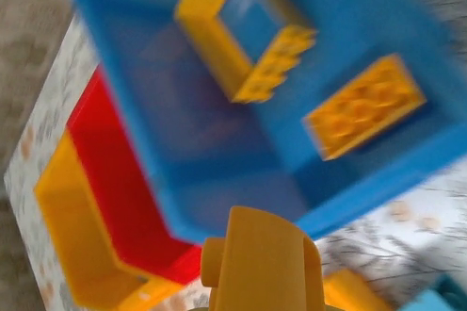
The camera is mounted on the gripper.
If the orange lego at (374, 100) were dragged vertically to the bottom of the photo, would the bottom-left quarter contain it?
No.
Pushing the orange lego at (374, 100) from its right side in the image, would it travel toward the middle or the edge of the photo?
The middle.
